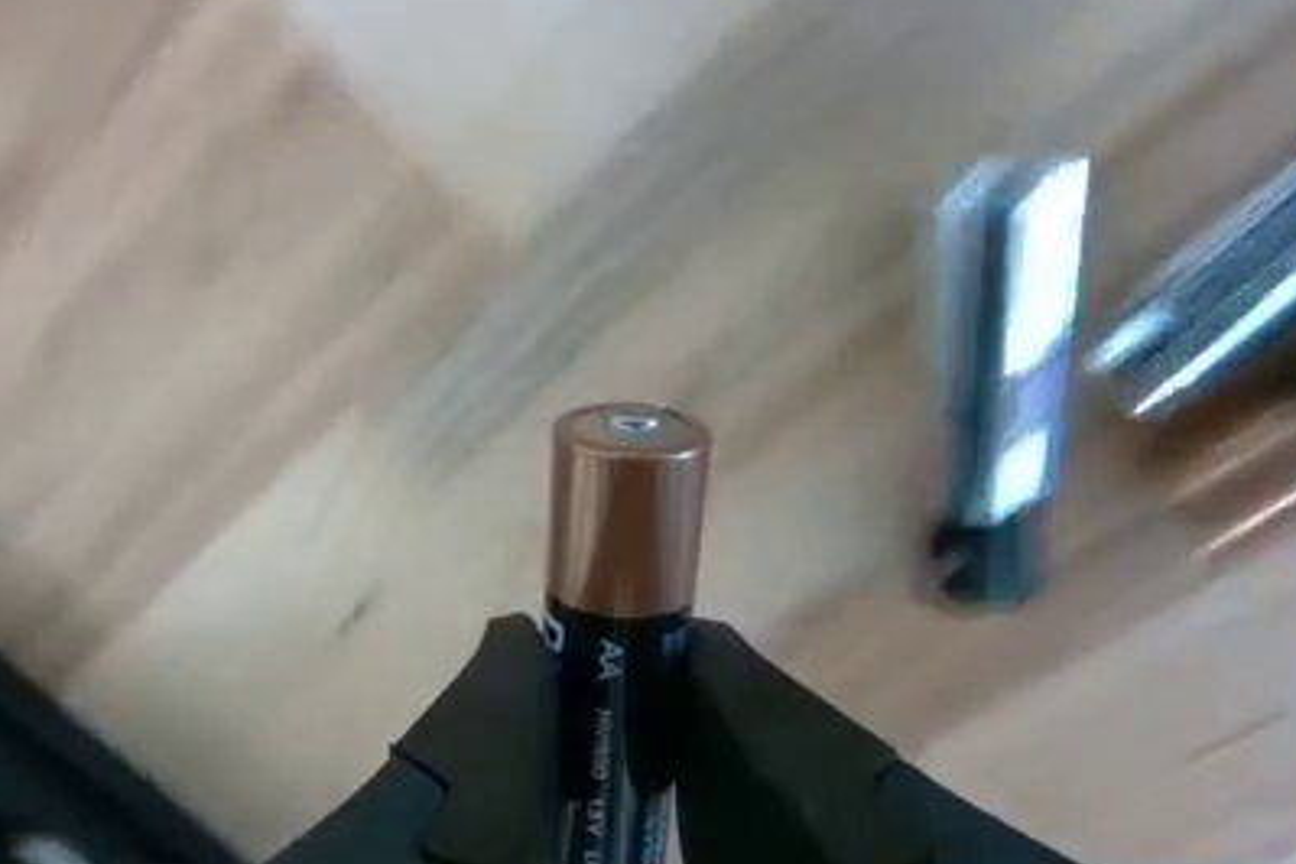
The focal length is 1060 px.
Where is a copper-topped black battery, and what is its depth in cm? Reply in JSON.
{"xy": [628, 449], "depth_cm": 8.4}
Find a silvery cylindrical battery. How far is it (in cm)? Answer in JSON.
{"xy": [1011, 216], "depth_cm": 10.4}
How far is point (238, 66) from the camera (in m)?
0.118
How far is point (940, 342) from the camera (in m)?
0.119
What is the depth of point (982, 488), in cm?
11.7
